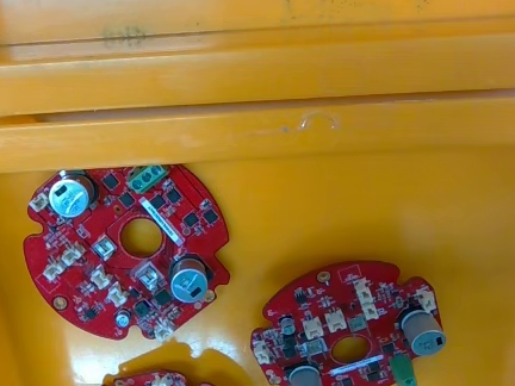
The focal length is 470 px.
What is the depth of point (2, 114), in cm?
13.7
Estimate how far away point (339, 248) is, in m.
0.22
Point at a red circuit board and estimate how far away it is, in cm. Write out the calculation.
Position in the image: (191, 218)
Opposite edges: (25, 256), (216, 251)
Size in the image = √((216 - 25)² + (256 - 251)²) = 191 px
Physical size ≈ 8.7 cm
Distance from the camera = focal length · physical size / size in the image = 470 · 8.7 / 191 = 21.4 cm
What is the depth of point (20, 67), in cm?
13.2
